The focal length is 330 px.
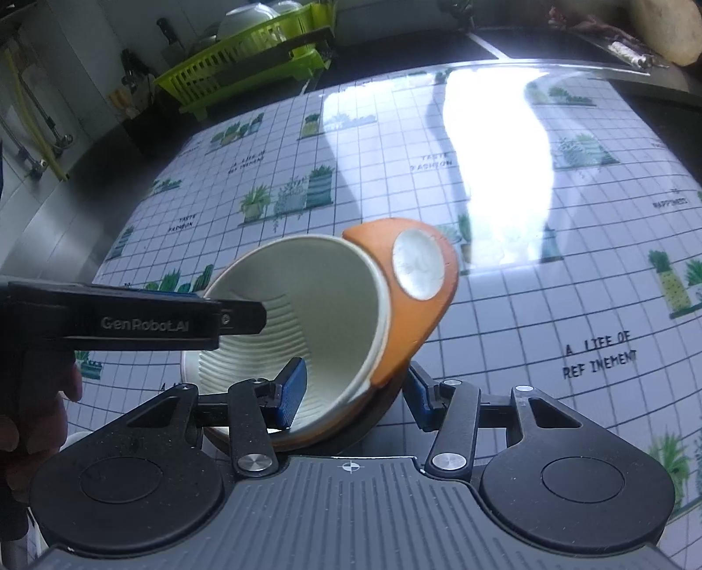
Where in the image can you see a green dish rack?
(246, 66)

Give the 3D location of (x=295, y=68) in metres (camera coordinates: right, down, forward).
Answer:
(-0.132, -0.507, 0.618)

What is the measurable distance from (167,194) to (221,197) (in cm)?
13.1

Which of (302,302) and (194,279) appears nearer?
(302,302)

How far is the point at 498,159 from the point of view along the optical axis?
0.881 ft

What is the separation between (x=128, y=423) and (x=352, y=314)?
0.327ft

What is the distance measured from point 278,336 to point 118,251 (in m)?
0.350

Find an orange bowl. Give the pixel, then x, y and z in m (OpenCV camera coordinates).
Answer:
[420,315], at (0.024, 0.009, 0.116)

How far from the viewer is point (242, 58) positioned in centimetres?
58.7

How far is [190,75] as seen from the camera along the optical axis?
60.9 centimetres

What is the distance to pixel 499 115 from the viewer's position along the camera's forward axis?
1.008ft

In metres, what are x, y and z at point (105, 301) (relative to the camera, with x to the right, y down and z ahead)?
(-0.083, 0.004, 0.087)

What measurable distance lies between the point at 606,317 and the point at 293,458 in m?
0.200

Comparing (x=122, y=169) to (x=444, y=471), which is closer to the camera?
(x=444, y=471)

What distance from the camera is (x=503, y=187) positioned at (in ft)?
0.810

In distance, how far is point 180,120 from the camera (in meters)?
0.754

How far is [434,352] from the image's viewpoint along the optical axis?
0.612 ft

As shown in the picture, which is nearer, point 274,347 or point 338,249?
point 338,249

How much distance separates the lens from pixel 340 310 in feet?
0.482

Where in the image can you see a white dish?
(74,437)

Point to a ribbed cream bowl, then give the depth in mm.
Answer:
(306, 298), 159 mm
